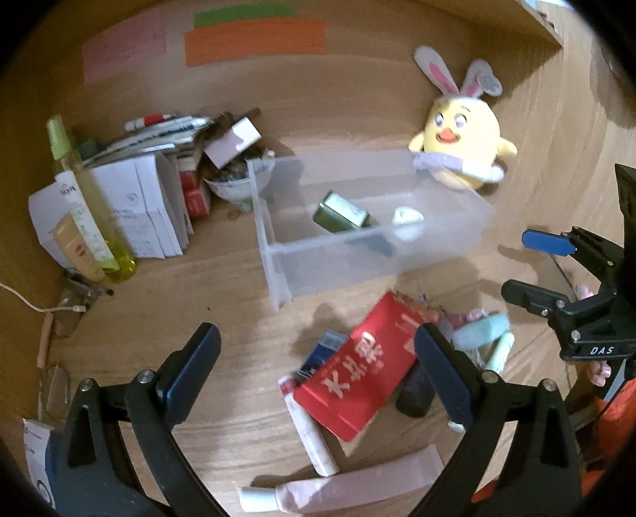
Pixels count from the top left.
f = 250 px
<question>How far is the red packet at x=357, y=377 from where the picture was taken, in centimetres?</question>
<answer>16 cm</answer>
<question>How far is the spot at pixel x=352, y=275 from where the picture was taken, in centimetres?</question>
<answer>23 cm</answer>
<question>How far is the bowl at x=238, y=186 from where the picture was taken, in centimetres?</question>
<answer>29 cm</answer>
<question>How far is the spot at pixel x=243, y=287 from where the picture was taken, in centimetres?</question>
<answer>24 cm</answer>
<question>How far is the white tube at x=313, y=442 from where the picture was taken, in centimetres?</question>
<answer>13 cm</answer>
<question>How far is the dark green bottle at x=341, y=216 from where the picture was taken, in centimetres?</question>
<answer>25 cm</answer>
